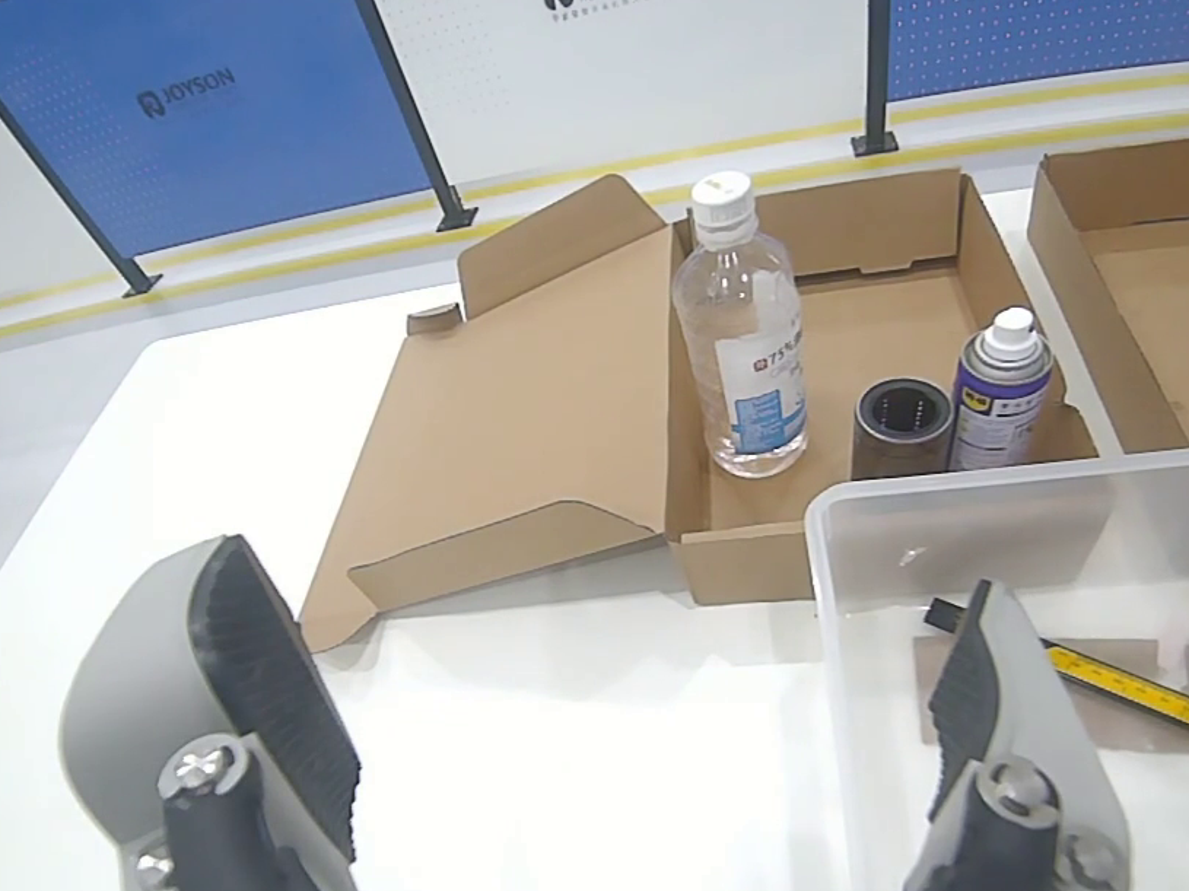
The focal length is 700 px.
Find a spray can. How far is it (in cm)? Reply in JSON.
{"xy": [1004, 369], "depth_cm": 34.2}
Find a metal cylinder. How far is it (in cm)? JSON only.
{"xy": [900, 428], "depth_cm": 40.1}
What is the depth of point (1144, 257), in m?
0.498
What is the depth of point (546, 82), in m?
2.247
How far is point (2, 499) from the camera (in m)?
2.158
